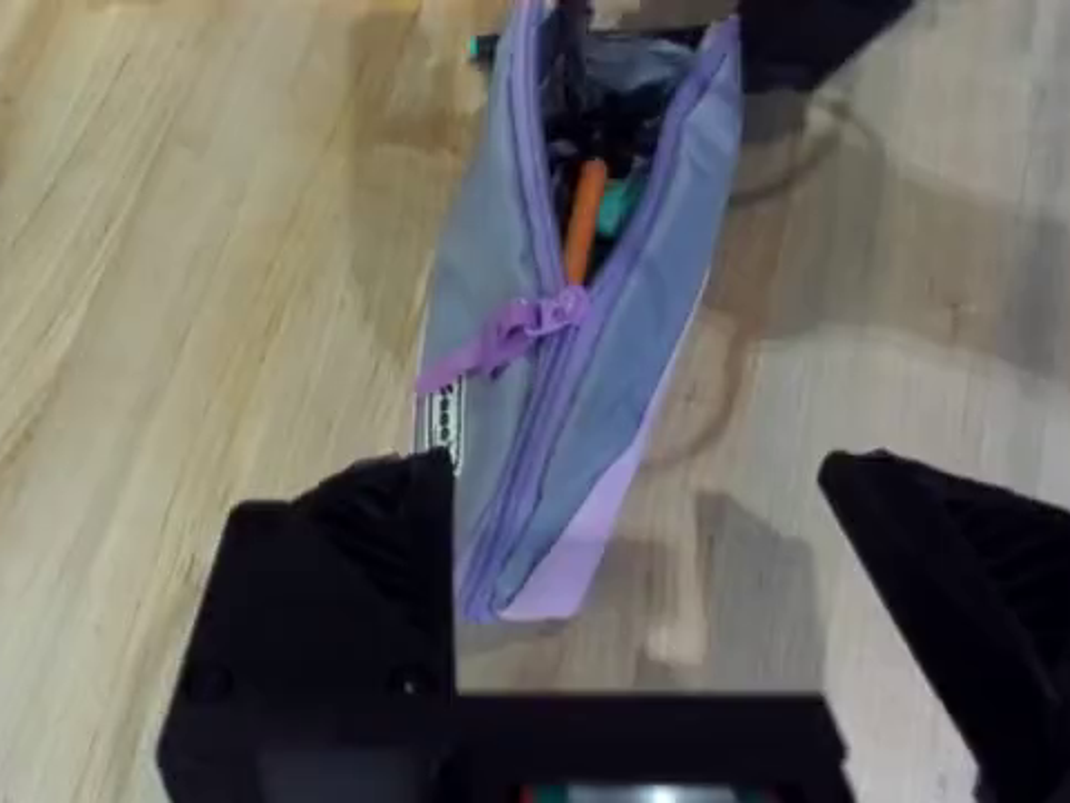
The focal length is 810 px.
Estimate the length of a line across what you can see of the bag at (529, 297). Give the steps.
True size ≈ 9.0 cm
Endpoints: (436, 270), (680, 342)
Size in the image = sqrt((680 - 436)^2 + (342 - 270)^2) = 254 px
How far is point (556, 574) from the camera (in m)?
0.286
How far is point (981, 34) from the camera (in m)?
0.371
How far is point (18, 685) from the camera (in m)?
0.303
